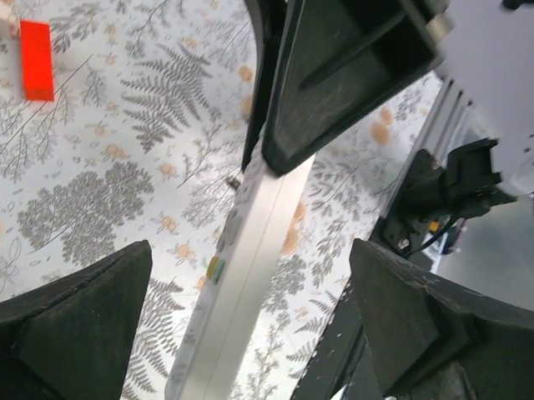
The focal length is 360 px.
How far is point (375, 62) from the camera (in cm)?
14.5
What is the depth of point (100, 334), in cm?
10.0
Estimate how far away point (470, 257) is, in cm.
59.6
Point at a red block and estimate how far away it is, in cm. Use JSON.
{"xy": [35, 41], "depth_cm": 34.9}
